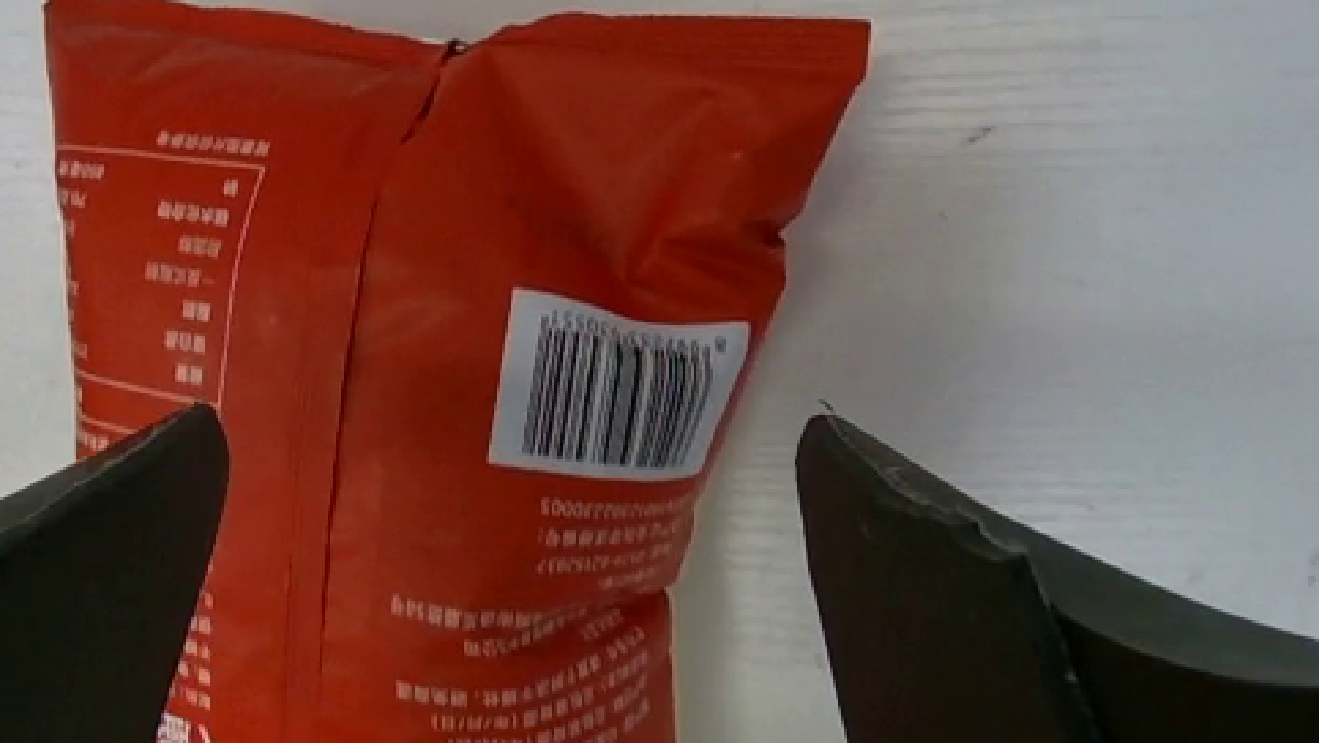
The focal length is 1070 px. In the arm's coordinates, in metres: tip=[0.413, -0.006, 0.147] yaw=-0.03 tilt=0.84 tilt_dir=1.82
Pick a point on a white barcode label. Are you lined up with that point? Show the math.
White barcode label: at (621, 386)
Going straight down, the gripper lands at: (601, 386)
Gap right in the image: about 0.003 m
Gap up in the image: about 0.000 m
Image right, in the arm's axes = (cos(yaw), sin(yaw)) = (cos(-0.03), sin(-0.03)) = (1.000, -0.030)
Image up, in the arm's axes = (-sin(yaw), cos(yaw)) = (0.030, 1.000)
Move = gap right * image right + gap up * image up = 0.003 * (1.000, -0.030) + 0.000 * (0.030, 1.000) = (0.003, 0.000) m
Target = tip + move = (0.413, -0.006) + (0.003, 0.000) = (0.416, -0.006) m
Length of the move = sqrt(0.003^2 + 0.000^2) = 0.003 m
Lined up (within 0.02 m)? 0.003 < 0.02, so yes
